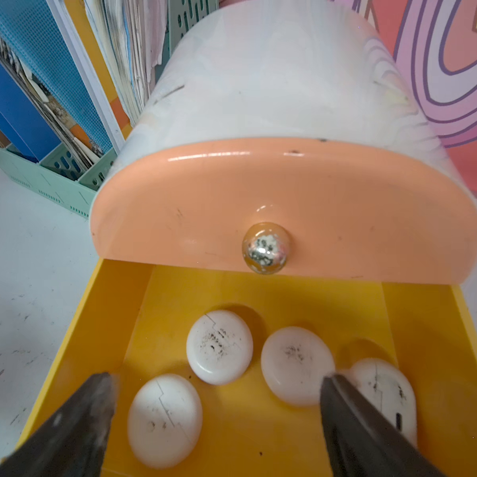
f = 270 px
- What lateral and vertical jog brings the TCP onto the line toward the gold knob seen at (265, 247) in cm?
= right 2 / up 3
- Along the tool's pointing axis, how far past the tip is the yellow drawer seen at (432, 330) in cm? Number only.
= 6
- Compute the depth of the gold knob seen at (265, 247) in camera coordinates. Report lengths in cm. Number only.
= 12
